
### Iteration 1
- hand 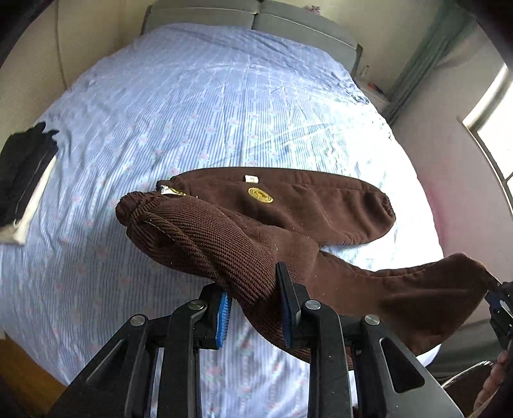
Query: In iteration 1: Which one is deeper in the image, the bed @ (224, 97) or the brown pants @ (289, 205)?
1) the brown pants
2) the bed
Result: 2)

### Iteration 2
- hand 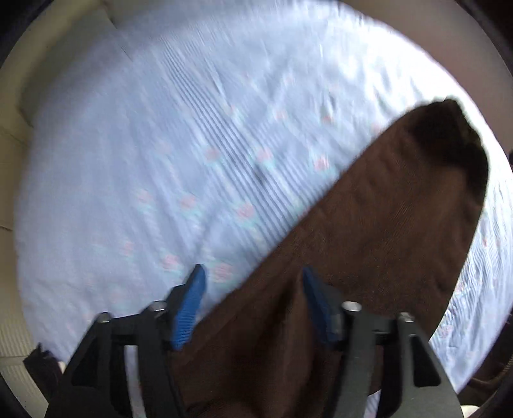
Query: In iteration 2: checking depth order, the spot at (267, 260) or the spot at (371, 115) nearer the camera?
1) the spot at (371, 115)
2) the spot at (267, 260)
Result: 2)
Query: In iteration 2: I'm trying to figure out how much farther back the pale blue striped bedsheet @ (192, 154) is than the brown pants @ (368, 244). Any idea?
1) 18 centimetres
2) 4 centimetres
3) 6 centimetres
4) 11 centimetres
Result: 3)
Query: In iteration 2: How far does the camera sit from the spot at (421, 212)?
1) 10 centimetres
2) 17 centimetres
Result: 2)
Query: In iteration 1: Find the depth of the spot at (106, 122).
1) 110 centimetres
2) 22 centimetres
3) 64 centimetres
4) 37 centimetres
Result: 4)
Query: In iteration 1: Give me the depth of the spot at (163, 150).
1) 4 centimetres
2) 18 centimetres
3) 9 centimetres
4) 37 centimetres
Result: 4)
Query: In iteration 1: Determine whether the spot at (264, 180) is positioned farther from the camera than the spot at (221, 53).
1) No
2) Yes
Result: 1)
